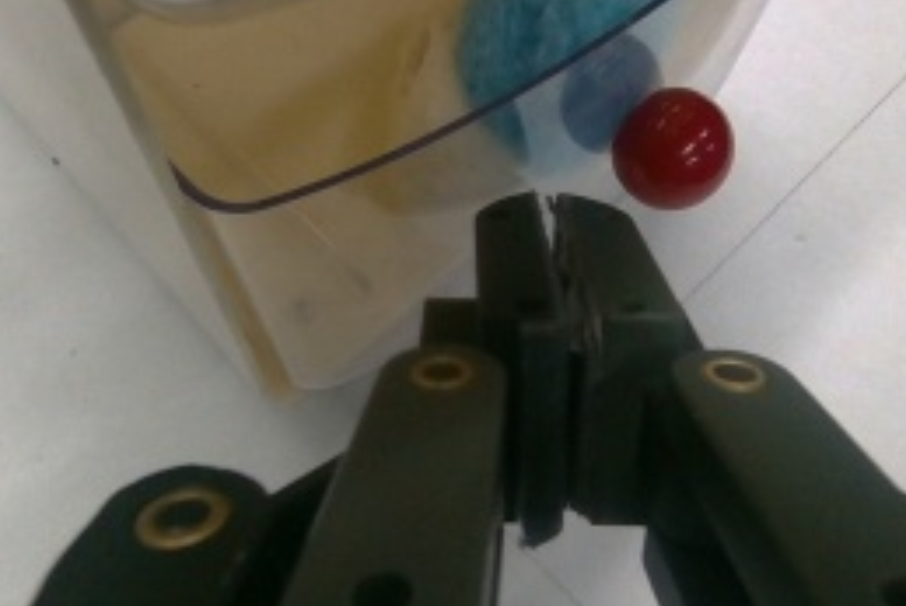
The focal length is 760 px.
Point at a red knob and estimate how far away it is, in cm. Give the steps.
Position in the image: (673, 145)
Edges: (631, 194), (720, 105)
Size in the image = sqrt((720 - 631)**2 + (194 - 105)**2) = 126 px
True size ~ 1.8 cm
Distance = focal length * true size / size in the image = 760 * 1.8 / 126 = 10.9 cm
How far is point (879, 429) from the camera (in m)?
0.15
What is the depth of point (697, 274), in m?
0.16
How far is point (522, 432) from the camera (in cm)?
8.8
